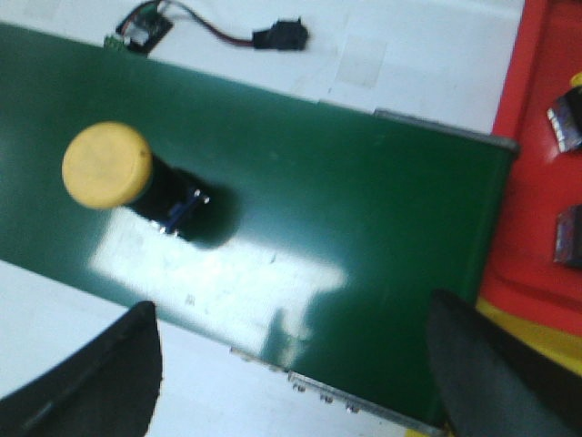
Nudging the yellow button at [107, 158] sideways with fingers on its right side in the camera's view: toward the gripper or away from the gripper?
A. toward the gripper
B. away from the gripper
B. away from the gripper
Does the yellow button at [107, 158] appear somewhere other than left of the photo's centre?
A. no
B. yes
A. no
